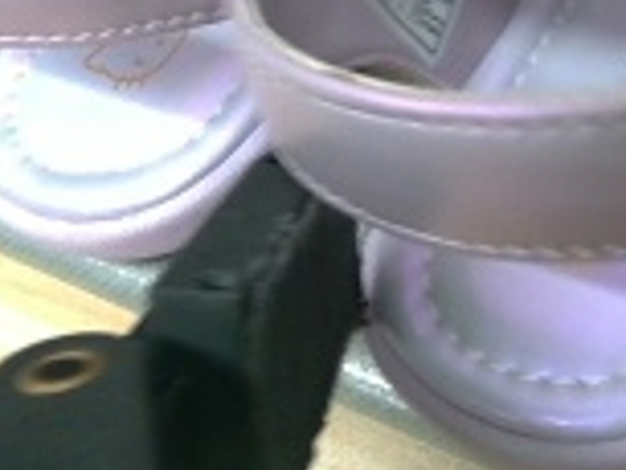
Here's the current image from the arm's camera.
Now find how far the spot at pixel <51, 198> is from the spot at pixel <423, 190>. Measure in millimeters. 80
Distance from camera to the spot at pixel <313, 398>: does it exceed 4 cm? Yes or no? Yes
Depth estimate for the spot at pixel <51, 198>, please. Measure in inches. 5.4
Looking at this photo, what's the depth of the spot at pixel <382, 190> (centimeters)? 7.4
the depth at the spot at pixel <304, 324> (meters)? 0.079
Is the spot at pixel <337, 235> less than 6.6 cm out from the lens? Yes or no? No
